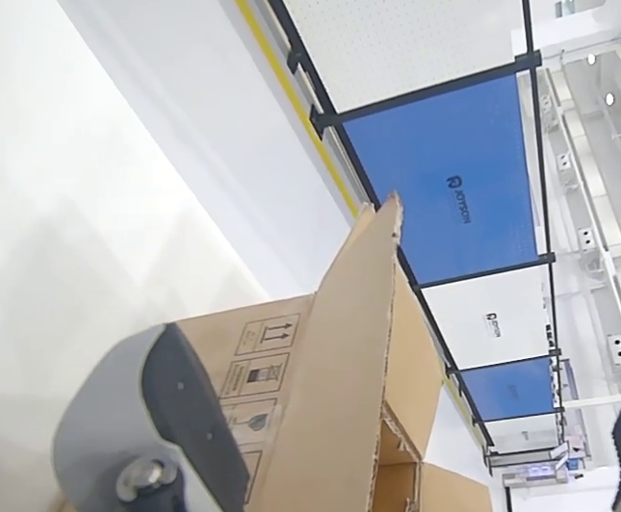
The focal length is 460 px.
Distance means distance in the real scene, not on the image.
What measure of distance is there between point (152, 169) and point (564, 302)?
700.2cm

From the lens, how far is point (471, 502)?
1.743 feet

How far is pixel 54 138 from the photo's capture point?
41.0cm

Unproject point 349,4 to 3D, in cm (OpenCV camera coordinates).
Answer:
(17.5, -109.8, 220.6)

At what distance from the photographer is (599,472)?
5.064 m

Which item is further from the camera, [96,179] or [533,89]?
[533,89]

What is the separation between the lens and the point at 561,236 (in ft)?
21.593

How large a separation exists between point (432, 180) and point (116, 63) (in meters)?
1.827

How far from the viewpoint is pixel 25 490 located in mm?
307

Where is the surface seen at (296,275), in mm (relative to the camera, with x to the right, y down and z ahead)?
(-58, 83, 2039)

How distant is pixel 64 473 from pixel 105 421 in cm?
1.1

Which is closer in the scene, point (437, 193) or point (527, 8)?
point (527, 8)

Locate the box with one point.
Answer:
(329, 424)

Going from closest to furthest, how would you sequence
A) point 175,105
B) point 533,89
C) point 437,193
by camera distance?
point 175,105 → point 533,89 → point 437,193

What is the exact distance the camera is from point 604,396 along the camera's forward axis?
18.554 feet

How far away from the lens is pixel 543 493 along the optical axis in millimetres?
5332

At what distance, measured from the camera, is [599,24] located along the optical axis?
229.46 inches

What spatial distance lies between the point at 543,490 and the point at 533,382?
2.359 m
